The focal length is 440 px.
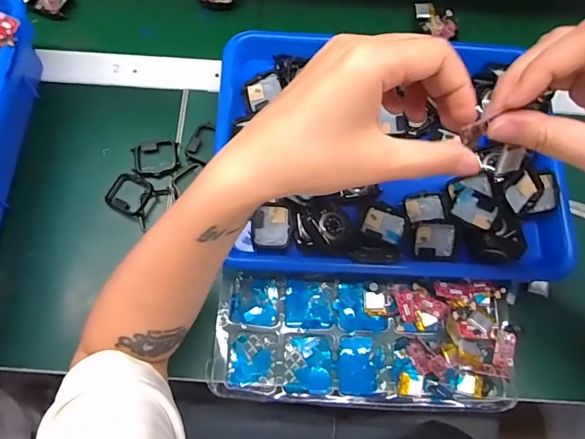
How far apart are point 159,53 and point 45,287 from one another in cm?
28.9

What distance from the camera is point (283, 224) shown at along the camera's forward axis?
409mm

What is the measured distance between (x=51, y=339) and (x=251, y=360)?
0.210m

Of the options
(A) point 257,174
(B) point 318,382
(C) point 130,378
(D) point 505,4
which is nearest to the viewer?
(A) point 257,174

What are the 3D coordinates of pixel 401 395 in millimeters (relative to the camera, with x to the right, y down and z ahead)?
(93, 152, 380)

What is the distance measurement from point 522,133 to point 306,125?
0.365 feet

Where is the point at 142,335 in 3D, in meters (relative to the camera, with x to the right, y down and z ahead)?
(-0.103, 0.080, 0.298)

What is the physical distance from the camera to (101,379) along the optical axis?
28.3 centimetres

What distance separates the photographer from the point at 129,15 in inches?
19.47

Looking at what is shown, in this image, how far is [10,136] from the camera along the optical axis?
412 millimetres

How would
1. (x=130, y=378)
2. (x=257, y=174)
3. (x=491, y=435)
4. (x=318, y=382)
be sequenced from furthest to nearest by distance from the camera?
(x=491, y=435), (x=318, y=382), (x=130, y=378), (x=257, y=174)

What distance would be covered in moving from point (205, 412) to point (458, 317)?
1.154 ft

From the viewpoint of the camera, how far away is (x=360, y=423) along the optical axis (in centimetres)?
57.3

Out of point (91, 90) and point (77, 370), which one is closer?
point (77, 370)

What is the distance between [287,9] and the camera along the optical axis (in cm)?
53.2

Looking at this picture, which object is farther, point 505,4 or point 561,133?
point 505,4

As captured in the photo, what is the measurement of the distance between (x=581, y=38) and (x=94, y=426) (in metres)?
0.330

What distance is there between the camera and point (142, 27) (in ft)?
1.634

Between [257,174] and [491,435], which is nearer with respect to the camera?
[257,174]

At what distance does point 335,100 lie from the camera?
0.675 ft

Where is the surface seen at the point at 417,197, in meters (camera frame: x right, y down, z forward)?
(0.118, -0.021, 0.420)

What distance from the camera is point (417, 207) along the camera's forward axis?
1.384 feet

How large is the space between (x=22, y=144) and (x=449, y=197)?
422 millimetres
